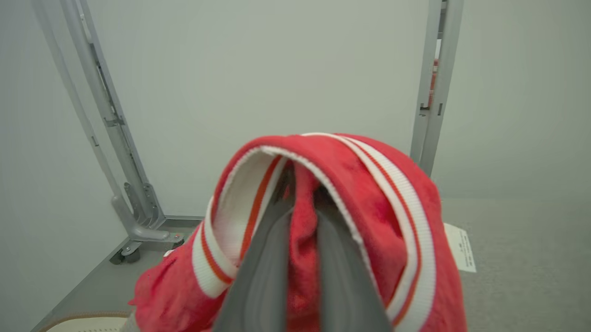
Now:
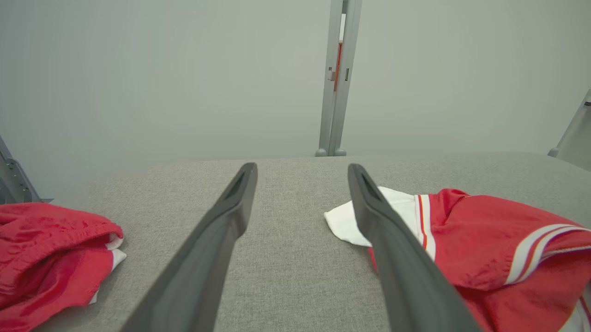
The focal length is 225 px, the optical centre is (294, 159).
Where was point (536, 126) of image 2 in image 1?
out of view
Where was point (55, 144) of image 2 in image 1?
[176, 171]
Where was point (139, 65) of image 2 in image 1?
[246, 109]
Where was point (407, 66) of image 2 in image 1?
[509, 95]
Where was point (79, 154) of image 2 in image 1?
[193, 180]
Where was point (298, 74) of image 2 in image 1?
[387, 109]
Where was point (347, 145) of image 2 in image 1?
[437, 177]
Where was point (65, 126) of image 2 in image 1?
[186, 157]
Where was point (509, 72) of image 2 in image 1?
out of view
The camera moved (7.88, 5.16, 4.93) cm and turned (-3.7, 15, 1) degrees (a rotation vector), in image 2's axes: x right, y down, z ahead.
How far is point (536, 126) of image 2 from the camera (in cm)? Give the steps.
In image 1: out of view, so can't triangulate
Estimated depth ≈ 82.6 cm
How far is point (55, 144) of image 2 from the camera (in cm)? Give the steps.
In image 1: (176, 171)
Lens distortion: too large to triangulate
Estimated depth ≈ 64.6 cm
